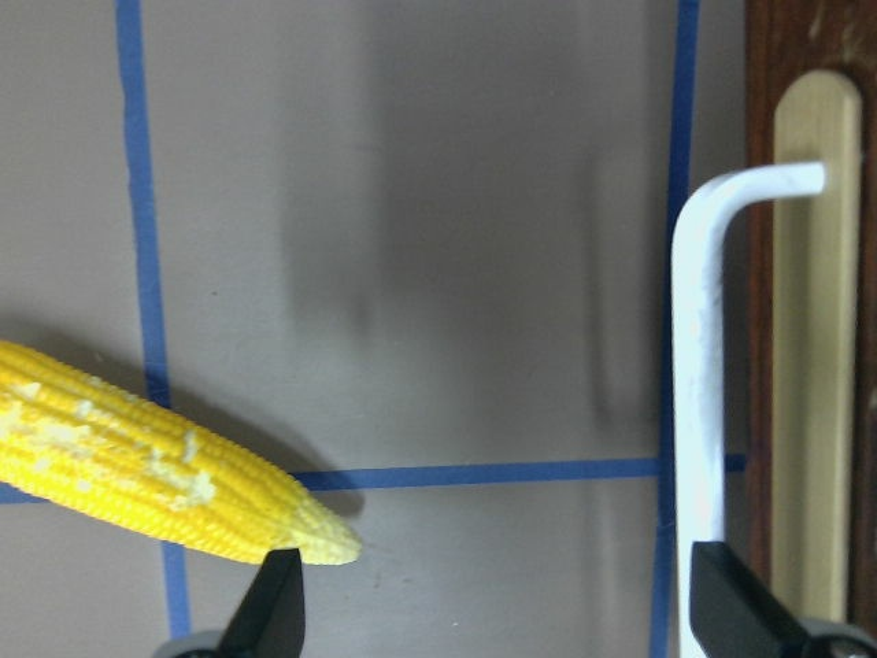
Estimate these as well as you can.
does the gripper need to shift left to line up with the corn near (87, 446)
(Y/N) Y
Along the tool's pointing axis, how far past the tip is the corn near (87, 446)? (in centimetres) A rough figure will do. 9 centimetres
